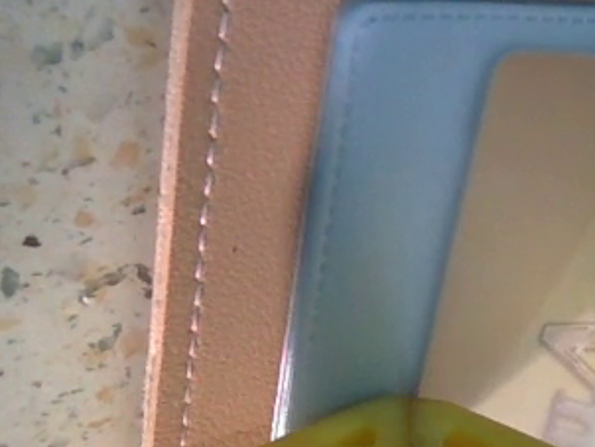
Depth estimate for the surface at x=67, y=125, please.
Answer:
Approx. 7.0cm.
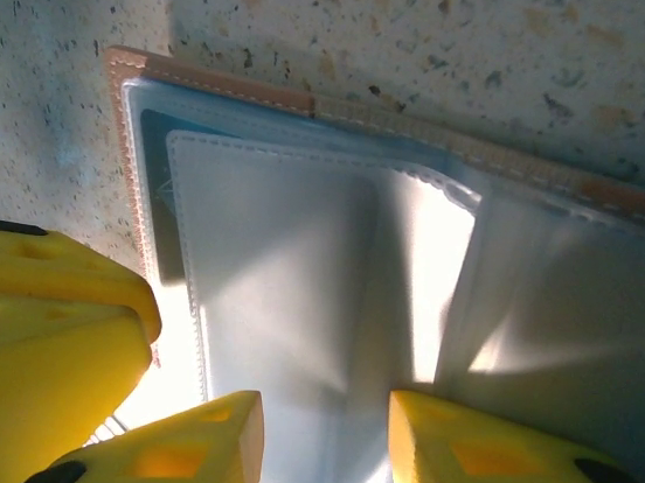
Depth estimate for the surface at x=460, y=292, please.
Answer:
Approx. 7.2cm.
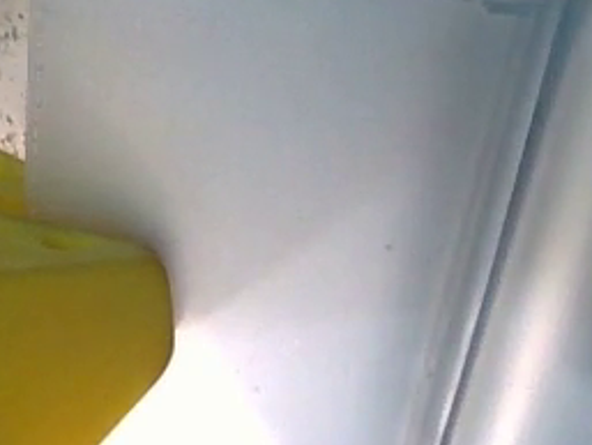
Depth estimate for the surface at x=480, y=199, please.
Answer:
Approx. 11.3cm.
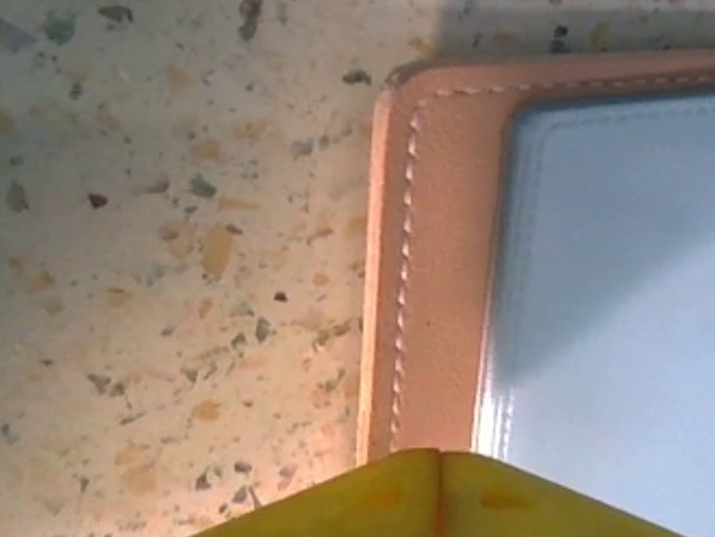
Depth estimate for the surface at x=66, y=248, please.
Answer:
Approx. 8.6cm.
